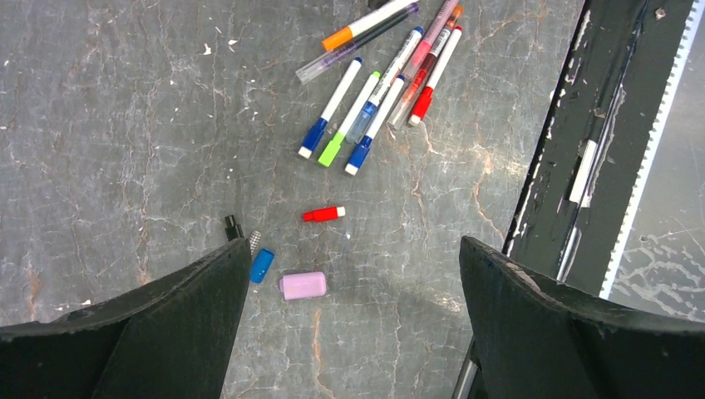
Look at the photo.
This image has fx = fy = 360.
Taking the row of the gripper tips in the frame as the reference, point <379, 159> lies above it.
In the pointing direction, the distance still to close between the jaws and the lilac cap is 75 millimeters.
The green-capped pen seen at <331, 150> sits 210 millimeters from the gripper's fingertips.
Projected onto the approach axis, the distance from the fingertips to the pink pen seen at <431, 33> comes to 277 millimeters.
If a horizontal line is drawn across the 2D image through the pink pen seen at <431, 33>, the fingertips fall below it.
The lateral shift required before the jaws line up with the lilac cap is 48 millimeters to the left.
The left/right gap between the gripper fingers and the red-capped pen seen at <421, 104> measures 67 millimeters to the right.
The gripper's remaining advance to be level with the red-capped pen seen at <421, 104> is 218 millimeters.
